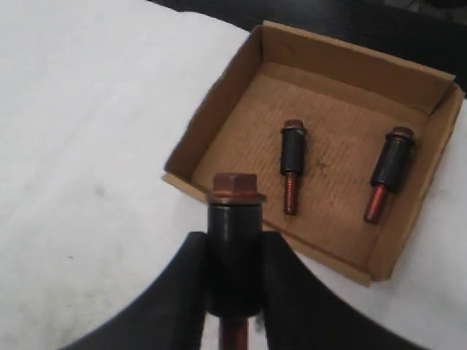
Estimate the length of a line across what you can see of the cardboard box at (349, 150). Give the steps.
Actual size ≈ 16.8 cm
Edge pixels: (214, 84), (428, 190)
Size in pixels = sqrt((428 - 214)^2 + (190 - 84)^2) = 239 px
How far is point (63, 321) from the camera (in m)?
0.260
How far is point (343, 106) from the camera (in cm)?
29.5
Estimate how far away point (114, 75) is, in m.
0.350
